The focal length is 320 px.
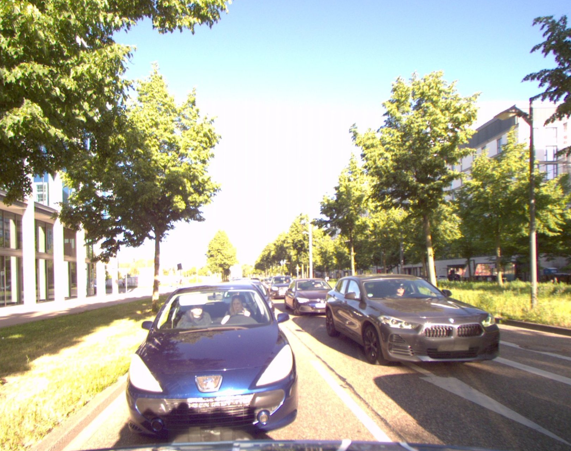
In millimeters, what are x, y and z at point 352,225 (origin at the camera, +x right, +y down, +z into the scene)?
(4712, 97, 24808)

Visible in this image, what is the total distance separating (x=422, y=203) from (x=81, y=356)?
14369 mm

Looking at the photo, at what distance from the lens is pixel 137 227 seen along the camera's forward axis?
13942 mm

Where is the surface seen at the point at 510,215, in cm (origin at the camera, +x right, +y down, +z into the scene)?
(1579, -40, 2616)

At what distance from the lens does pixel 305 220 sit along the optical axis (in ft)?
150

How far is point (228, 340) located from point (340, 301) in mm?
4294

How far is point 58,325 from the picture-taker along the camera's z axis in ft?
33.8

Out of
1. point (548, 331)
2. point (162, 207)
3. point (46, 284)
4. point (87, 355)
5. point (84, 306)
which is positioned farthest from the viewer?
point (46, 284)

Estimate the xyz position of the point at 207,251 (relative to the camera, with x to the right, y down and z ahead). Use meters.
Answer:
(-13.05, 4.26, 51.75)

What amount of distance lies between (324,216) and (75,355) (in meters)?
22.5

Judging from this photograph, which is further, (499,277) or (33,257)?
(499,277)

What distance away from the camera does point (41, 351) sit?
252 inches

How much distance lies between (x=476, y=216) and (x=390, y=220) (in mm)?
17834

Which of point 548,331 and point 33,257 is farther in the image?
point 33,257

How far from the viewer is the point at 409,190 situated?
1508 centimetres

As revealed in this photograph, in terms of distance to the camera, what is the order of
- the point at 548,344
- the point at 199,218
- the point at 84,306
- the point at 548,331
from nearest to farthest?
the point at 548,344
the point at 548,331
the point at 199,218
the point at 84,306

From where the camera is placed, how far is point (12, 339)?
754cm

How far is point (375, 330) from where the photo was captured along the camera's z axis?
5222 millimetres

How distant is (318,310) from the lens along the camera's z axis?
11.4m

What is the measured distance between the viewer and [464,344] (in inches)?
188

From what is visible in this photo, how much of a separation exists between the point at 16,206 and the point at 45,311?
12.8 meters

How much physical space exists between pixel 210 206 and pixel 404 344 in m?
10.1

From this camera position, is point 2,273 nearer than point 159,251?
No
